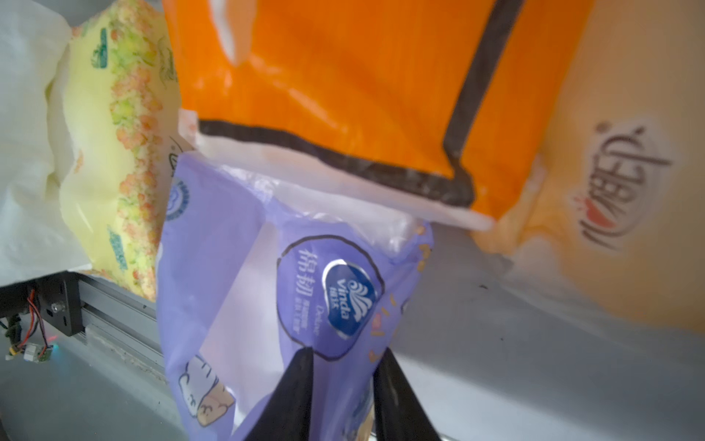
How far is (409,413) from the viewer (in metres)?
0.063

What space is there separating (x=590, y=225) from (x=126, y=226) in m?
0.158

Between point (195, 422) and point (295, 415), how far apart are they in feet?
0.176

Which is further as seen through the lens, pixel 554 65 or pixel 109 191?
pixel 109 191

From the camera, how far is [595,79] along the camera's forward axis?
0.050 metres

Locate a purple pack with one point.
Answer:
(228,248)

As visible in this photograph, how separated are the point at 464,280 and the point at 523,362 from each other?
3.8cm

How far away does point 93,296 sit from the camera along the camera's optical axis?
24.6 cm

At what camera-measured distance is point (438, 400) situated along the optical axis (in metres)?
0.119

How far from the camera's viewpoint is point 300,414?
2.61 inches

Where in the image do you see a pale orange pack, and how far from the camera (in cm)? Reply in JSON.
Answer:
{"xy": [610, 191], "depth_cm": 5.3}

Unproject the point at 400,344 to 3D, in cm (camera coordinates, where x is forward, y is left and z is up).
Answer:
(12.3, -2.8, -5.8)

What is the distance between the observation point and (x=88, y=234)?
4.55 inches

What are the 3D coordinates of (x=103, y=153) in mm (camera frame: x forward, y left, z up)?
(107, 105, 27)

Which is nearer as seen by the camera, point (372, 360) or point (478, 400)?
point (372, 360)

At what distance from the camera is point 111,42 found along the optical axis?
9.8cm

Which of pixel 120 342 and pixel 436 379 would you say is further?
pixel 120 342

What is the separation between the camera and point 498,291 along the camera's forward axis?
0.337ft

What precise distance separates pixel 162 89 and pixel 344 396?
127mm
